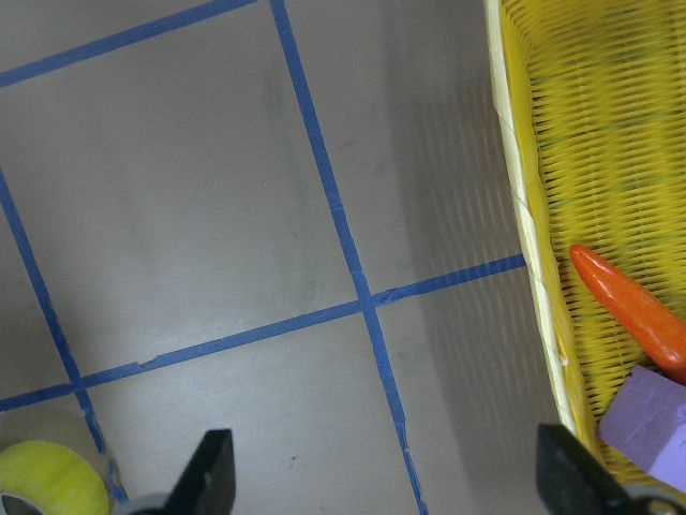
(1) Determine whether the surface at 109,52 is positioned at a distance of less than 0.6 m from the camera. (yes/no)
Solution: yes
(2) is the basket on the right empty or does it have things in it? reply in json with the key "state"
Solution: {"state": "has things in it"}
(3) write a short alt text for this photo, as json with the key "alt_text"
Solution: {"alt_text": "a robot gripper's view of a pale surface marked with a taped grid, with a basket holding a few items at the right"}
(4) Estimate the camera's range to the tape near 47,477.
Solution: around 0.378 m
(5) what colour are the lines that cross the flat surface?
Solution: dark blue
